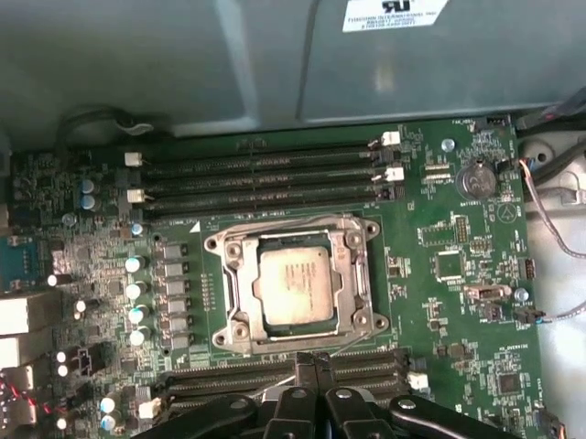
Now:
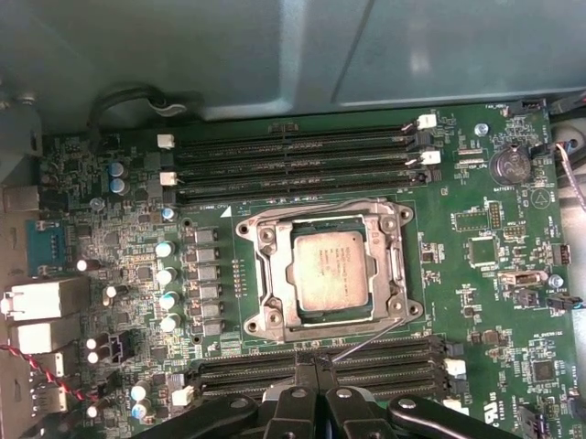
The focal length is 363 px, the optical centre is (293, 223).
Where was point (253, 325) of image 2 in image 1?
[221, 338]
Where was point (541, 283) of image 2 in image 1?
[506, 297]
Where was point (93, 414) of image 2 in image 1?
[63, 426]
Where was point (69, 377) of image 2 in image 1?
[40, 389]
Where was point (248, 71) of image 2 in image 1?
[208, 94]
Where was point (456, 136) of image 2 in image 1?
[423, 152]
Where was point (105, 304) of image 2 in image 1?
[76, 317]
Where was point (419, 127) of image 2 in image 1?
[384, 144]
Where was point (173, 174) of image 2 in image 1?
[140, 191]
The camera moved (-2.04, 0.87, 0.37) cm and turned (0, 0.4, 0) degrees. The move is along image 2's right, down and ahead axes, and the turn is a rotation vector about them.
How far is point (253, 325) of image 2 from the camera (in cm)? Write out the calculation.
Same point in image 1: (221, 338)
Lens distortion: small
With the camera's turn undone = (221, 338) rotated by (0, -0.4, 0) degrees = (218, 338)
Parallax in x = 218 − 253 = -35 px
Pixels from centre = 218 − 293 = -75 px
Depth = (focal length × move right − pixels from centre × move ahead) ÷ parallax = (363 × (-2.04) − (-75) × 0.37) ÷ (-35) = (-740.52 − (-27.75)) ÷ (-35) = -712.77 ÷ (-35) = 20.4 cm
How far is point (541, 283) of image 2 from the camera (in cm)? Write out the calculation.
Same point in image 1: (506, 297)
Lens distortion: small
With the camera's turn undone = (506, 297) rotated by (0, -0.4, 0) degrees = (503, 297)
Parallax in x = 503 − 541 = -38 px
Pixels from centre = 503 − 293 = 210 px
Depth = (focal length × move right − pixels from centre × move ahead) ÷ parallax = (363 × (-2.04) − 210 × 0.37) ÷ (-38) = (-740.52 − 77.7) ÷ (-38) = -818.22 ÷ (-38) = 21.5 cm
